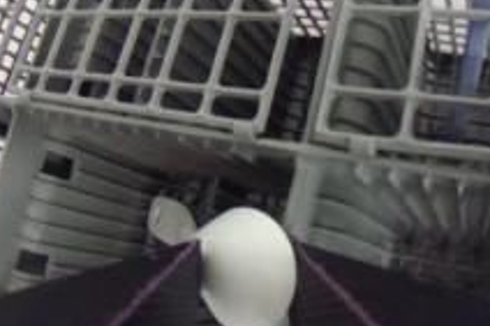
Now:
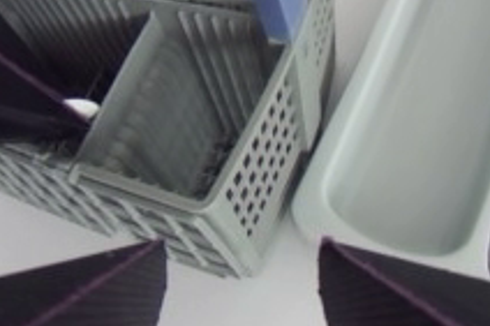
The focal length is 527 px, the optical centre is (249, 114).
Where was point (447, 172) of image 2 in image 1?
out of view
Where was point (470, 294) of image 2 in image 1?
on the gripper
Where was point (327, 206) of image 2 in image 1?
out of view
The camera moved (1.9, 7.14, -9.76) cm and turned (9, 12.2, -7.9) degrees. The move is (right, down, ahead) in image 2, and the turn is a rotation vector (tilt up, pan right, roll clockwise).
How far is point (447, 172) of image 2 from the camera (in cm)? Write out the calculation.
Match in image 1: out of view, so can't triangulate
Depth by eye ≈ 26.5 cm
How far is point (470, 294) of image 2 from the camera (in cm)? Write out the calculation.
Match in image 1: it moves with the camera, so can't triangulate
Depth by eye ≈ 7.6 cm
